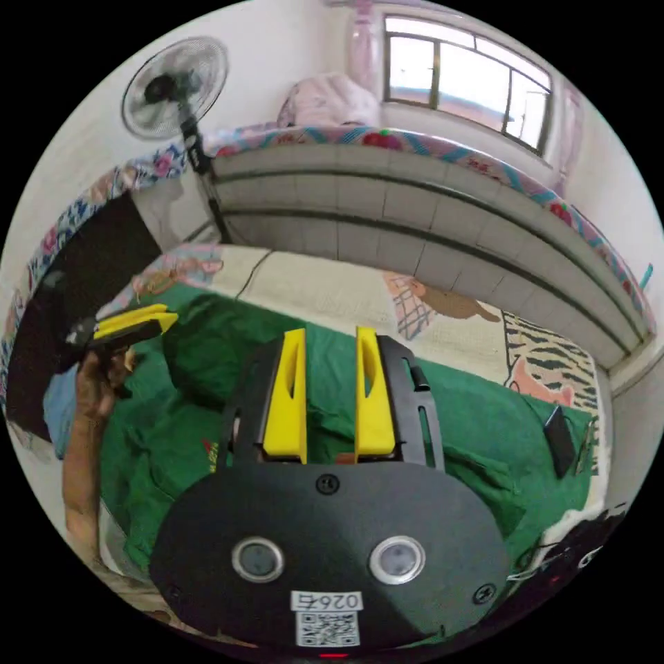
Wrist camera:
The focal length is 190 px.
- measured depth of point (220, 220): 87.3 cm
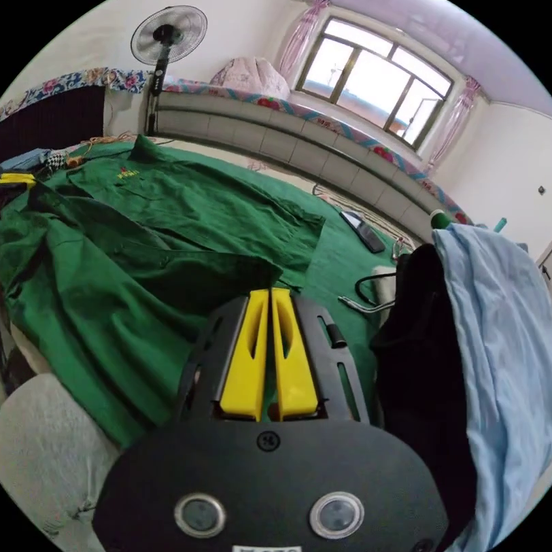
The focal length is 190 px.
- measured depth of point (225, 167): 65.1 cm
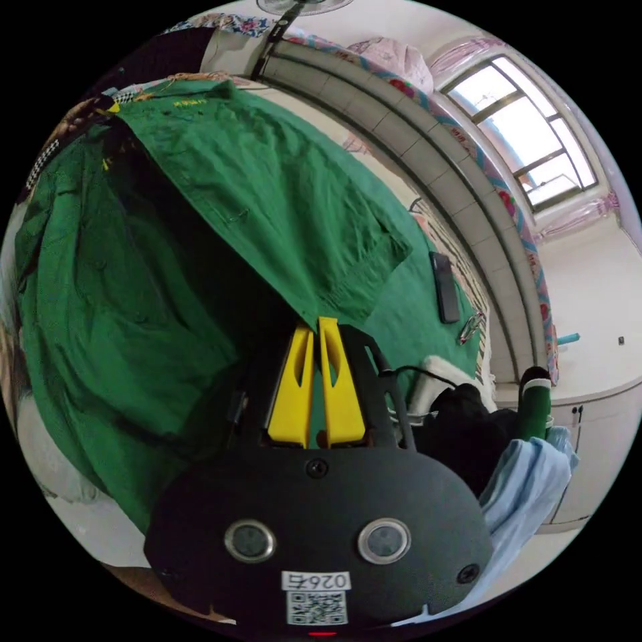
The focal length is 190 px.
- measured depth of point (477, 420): 14.9 cm
